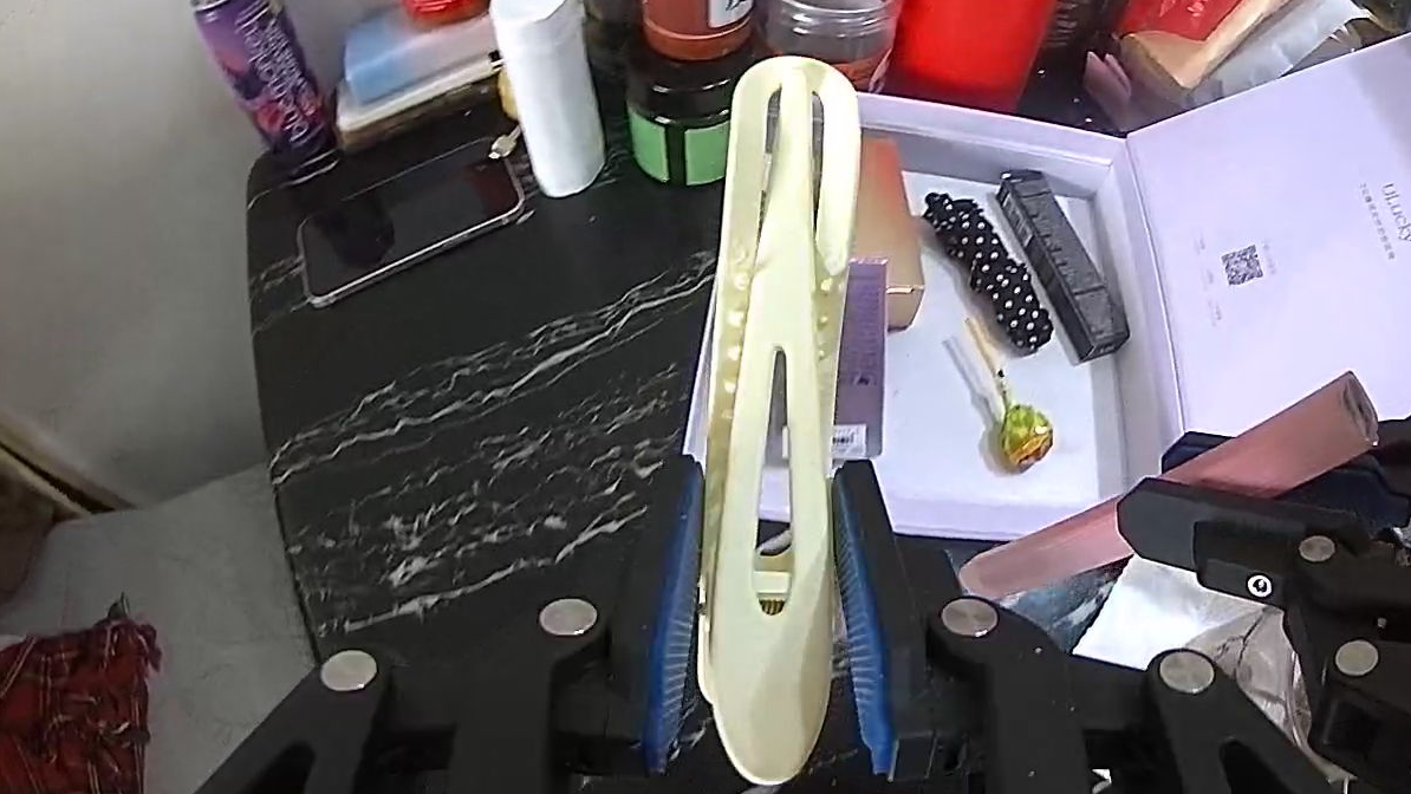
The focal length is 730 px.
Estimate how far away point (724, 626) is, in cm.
11.0
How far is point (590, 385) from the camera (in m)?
0.35
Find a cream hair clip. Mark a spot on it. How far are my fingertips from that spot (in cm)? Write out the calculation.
Where the fingertips would meet: at (759, 478), depth ≈ 13.1 cm
Cream hair clip: at (776, 343), depth ≈ 11.4 cm
Forward = object depth − fingertip depth = 11.4 − 13.1 = -1.7 cm
Right of the fingertips ≈ 0.3 cm
Down from the fingertips ≈ -2.6 cm
Total distance = √(forward² + right² + down²) = √((-1.7)² + 0.3² + (-2.6)²) = 3.1 cm
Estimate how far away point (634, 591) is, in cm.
8.9
